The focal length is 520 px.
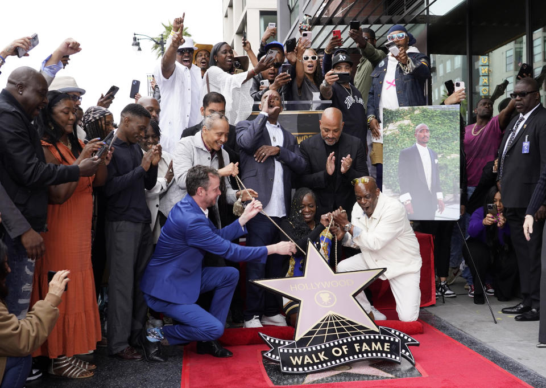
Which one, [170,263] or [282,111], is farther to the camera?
[282,111]

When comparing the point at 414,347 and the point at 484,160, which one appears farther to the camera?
the point at 484,160

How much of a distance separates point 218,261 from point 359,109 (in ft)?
9.00

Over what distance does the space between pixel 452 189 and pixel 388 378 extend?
2.58m

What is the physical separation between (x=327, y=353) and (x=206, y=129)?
2.31 metres

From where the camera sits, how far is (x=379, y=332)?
420 cm

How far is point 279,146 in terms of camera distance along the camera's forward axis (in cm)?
531

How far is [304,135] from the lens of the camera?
6387 millimetres

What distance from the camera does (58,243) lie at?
3.94 m

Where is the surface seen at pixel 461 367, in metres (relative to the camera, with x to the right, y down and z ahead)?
(1.46, 1.34, 4.05)

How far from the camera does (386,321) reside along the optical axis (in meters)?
5.03

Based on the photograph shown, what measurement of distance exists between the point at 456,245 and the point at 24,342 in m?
5.35

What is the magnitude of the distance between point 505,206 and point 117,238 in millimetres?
3966

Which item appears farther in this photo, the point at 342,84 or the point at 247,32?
the point at 247,32

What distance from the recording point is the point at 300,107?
6484 millimetres

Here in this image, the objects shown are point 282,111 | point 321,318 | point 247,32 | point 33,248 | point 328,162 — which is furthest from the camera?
point 247,32

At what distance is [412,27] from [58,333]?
9238mm

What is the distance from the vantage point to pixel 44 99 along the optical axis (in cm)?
370

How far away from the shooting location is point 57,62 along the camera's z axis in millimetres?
4465

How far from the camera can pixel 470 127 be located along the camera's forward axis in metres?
7.27

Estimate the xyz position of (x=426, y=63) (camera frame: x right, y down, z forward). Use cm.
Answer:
(186, -158, 633)

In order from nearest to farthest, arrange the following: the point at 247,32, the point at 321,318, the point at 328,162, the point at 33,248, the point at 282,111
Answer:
the point at 33,248 < the point at 321,318 < the point at 328,162 < the point at 282,111 < the point at 247,32

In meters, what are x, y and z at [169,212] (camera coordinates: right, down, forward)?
(-0.98, 0.17, 4.97)
